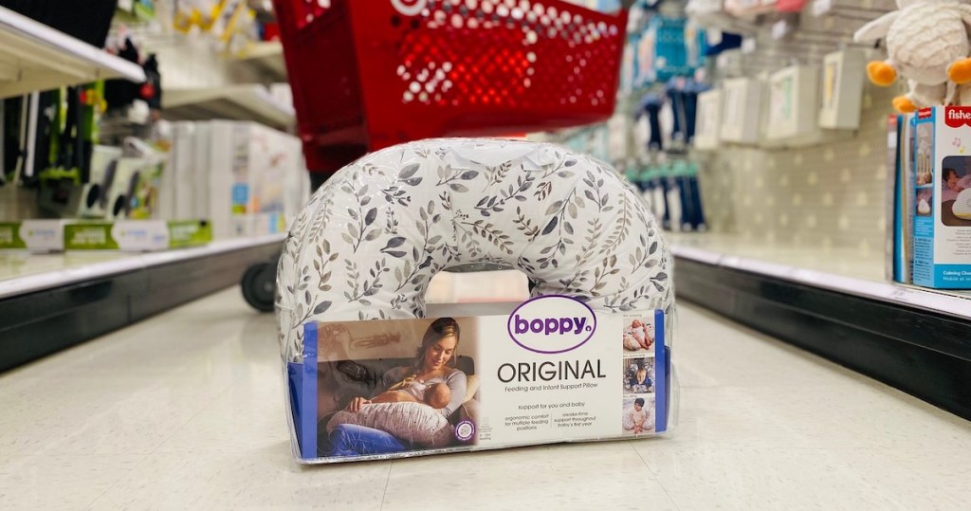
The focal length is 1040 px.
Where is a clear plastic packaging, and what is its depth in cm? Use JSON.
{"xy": [472, 227], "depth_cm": 136.2}
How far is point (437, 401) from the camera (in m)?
1.321
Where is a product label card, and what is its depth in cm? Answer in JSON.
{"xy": [478, 380], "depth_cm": 133.3}
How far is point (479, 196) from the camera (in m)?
1.352
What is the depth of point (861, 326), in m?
1.800
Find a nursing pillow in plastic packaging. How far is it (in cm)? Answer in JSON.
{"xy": [467, 227], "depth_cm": 136.3}
